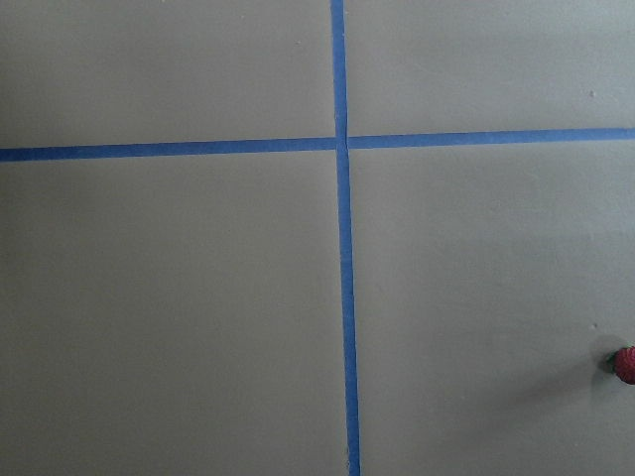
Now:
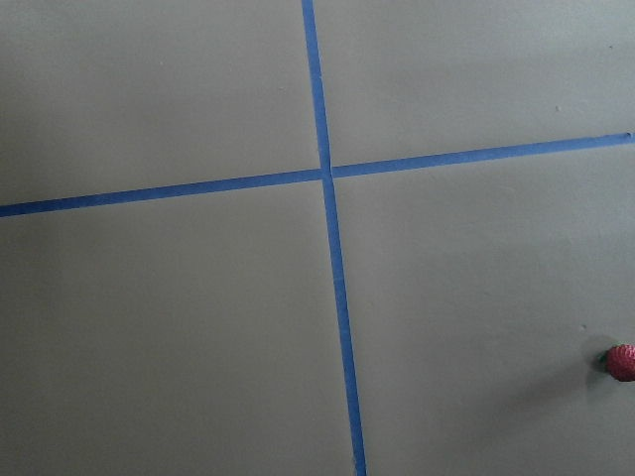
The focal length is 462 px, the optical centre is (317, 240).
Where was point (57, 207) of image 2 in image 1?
[31, 157]
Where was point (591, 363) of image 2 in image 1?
[599, 363]
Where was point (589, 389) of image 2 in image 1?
[594, 389]
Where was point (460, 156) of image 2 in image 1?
[487, 136]
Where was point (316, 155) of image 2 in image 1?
[331, 121]
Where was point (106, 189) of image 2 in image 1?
[91, 141]
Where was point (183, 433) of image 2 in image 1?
[165, 416]
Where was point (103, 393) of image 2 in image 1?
[77, 369]
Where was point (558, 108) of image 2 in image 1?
[592, 93]
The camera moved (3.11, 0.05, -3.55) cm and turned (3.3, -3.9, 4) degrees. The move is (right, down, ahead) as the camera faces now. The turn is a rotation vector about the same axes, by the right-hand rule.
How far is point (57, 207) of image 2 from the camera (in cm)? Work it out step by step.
Match in image 1: (31, 157)
Lens distortion: small
With the camera's turn undone = (31, 157) rotated by (-3.3, 3.9, -4) degrees = (71, 205)
Disparity in x = 71 - 57 = 14 px
Pixels from centre = 71 - 317 = -246 px
Depth = (focal length × move right - pixels from centre × move ahead) / disparity = (462 × 3.11 - (-246) × (-3.55)) / 14 = (1436.82 - 873.3) / 14 = 563.52 / 14 = 40.3 cm
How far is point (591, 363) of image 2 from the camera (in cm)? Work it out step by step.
Match in image 1: (599, 363)
Lens distortion: small
With the camera's turn undone = (599, 363) rotated by (-3.3, 3.9, -4) degrees = (659, 376)
Disparity in x = 659 - 591 = 68 px
Pixels from centre = 659 - 317 = 342 px
Depth = (focal length × move right - pixels from centre × move ahead) / disparity = (462 × 3.11 - 342 × (-3.55)) / 68 = (1436.82 - (-1214.1)) / 68 = 2650.92 / 68 = 39.0 cm
